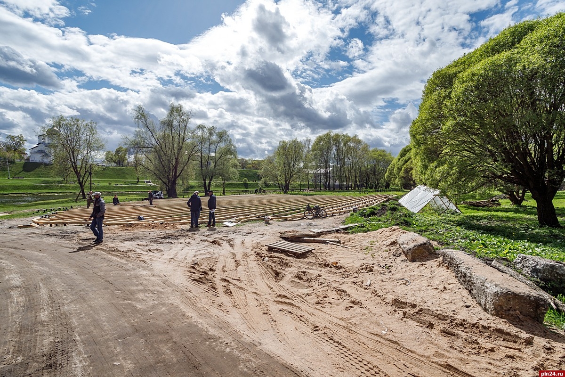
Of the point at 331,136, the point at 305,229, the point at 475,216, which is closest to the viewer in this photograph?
the point at 305,229

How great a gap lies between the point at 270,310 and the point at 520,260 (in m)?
5.95

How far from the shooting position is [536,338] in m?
3.68

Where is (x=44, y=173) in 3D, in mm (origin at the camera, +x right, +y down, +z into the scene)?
(-63189, -3945, 67375)

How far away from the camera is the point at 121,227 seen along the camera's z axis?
41.6ft

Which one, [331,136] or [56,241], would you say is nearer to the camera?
[56,241]

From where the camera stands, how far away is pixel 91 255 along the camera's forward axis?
25.5ft

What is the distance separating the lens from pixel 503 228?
1085cm

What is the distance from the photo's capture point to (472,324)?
408 cm

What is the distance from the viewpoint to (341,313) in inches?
185

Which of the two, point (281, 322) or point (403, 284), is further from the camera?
point (403, 284)

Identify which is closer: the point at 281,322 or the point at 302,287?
the point at 281,322

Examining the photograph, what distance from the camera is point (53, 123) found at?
30516 mm

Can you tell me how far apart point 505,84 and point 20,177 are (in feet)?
302

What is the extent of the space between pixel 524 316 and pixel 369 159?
198 feet

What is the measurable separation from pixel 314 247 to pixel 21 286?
762 cm

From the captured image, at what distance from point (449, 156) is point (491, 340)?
11.9 meters

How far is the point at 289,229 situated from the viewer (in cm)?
1293

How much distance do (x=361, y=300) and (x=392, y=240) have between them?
3791mm

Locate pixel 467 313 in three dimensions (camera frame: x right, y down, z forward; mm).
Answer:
(3195, 2153, 4379)

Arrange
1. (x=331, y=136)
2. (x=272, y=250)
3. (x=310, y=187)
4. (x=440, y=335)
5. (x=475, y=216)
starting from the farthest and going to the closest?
(x=310, y=187), (x=331, y=136), (x=475, y=216), (x=272, y=250), (x=440, y=335)

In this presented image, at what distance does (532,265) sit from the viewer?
18.3 ft

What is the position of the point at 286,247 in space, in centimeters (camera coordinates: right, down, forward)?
(12, 206, 884)
